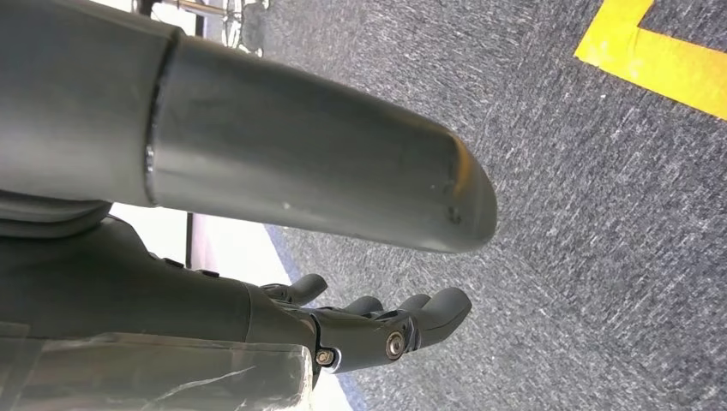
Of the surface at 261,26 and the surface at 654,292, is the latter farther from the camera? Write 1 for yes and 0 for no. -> 0
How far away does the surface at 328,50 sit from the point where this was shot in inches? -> 43.7
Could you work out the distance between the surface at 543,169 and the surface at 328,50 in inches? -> 30.1
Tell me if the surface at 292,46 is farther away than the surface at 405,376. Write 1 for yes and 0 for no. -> 1
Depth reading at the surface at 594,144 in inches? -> 21.4
